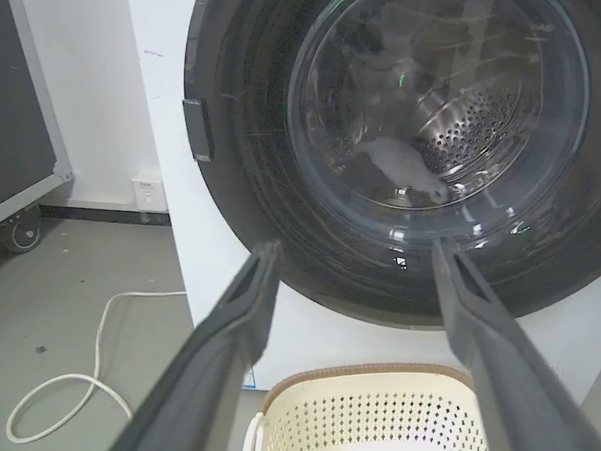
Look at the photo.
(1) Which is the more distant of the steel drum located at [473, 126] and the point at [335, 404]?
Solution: the point at [335, 404]
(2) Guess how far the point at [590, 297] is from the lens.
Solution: 434 millimetres
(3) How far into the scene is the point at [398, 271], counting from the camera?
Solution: 438 millimetres
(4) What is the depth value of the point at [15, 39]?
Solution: 970 millimetres
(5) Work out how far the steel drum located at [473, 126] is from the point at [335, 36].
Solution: 182 millimetres
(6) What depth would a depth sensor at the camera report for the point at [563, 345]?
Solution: 479 millimetres
